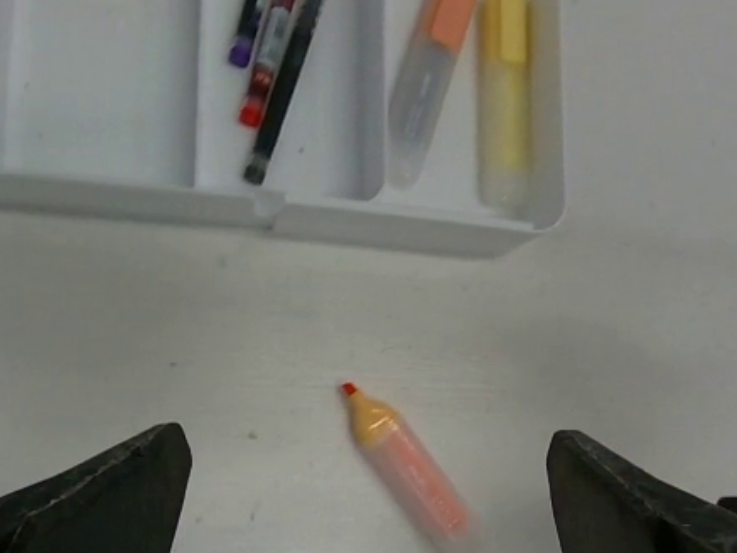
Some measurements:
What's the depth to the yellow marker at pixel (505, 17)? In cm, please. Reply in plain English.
Somewhere near 34.1 cm.

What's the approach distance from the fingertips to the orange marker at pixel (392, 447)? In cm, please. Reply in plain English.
About 8.5 cm.

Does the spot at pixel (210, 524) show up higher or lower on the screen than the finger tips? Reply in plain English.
The spot at pixel (210, 524) is lower in the picture.

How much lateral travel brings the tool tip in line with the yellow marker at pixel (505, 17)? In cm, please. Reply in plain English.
Roughly 6.4 cm to the right for the yellow marker at pixel (505, 17).

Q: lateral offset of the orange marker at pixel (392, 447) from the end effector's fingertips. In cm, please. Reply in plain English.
It's 0.6 cm to the right.

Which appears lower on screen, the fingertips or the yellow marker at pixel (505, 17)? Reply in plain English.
The fingertips are lower in the photo.

